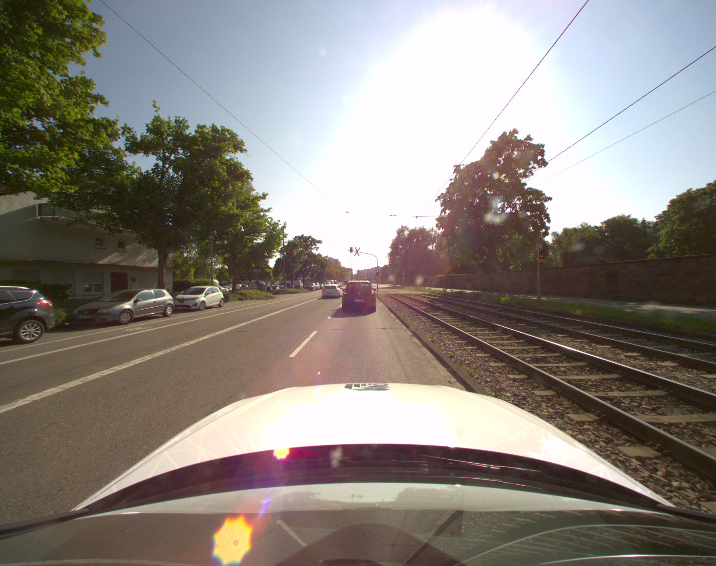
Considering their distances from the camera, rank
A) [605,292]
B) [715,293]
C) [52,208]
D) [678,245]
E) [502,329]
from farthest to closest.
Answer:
[678,245] → [52,208] → [605,292] → [715,293] → [502,329]

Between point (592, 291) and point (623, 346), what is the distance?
13.5 metres

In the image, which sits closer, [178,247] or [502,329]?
[502,329]

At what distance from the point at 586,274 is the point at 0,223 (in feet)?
117

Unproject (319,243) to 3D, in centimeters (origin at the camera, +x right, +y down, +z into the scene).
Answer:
(-963, -830, 5963)

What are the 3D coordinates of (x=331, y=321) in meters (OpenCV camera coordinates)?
(-1.25, 1.53, 10.54)

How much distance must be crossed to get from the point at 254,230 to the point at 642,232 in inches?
3195

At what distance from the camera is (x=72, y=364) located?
525 centimetres

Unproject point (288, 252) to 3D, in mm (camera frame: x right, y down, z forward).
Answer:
(-12981, -4962, 46520)

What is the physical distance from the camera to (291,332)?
816 cm

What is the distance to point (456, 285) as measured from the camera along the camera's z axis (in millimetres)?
41153

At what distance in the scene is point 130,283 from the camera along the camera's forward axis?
75.8ft

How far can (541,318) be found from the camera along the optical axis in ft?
35.4

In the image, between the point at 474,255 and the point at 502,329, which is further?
the point at 474,255

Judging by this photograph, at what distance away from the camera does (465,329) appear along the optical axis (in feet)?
29.0

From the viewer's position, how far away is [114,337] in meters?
8.38

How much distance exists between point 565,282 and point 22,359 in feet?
83.2

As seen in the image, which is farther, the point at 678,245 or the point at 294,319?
the point at 678,245

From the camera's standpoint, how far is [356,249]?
37.5m

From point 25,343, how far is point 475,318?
14.7 m

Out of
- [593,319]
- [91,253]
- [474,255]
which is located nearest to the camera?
[593,319]

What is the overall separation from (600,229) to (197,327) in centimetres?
8903

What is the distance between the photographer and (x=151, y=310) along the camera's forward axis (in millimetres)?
12935
